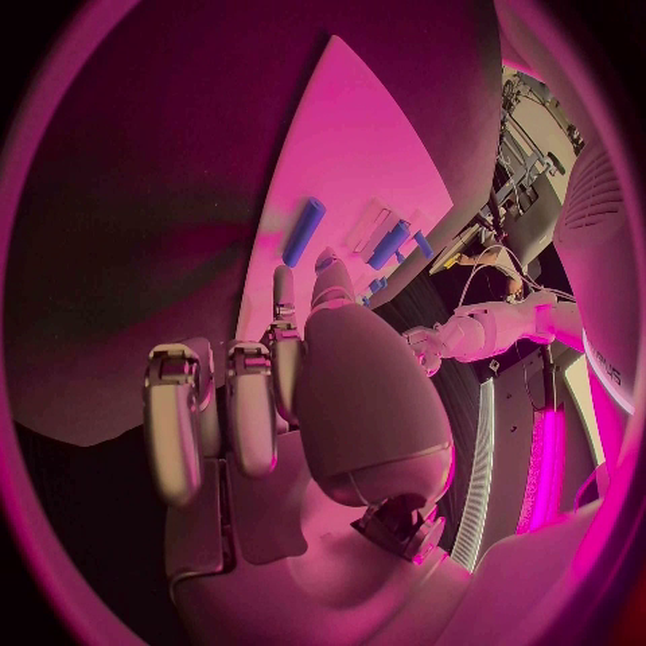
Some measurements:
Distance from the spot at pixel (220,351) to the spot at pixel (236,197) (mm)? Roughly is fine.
180 mm.

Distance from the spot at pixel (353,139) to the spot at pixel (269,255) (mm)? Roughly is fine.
95 mm.

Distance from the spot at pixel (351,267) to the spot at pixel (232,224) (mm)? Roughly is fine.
183 mm.

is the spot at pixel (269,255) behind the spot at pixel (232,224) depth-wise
Yes.

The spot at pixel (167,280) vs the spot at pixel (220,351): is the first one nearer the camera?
Yes.

